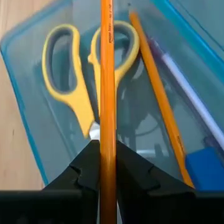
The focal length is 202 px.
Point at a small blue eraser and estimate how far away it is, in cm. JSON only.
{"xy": [211, 169], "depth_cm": 12.3}
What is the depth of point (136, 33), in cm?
15.8
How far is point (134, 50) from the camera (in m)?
0.153
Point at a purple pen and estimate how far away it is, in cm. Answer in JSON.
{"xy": [202, 112], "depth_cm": 13.8}
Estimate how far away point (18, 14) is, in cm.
23.1
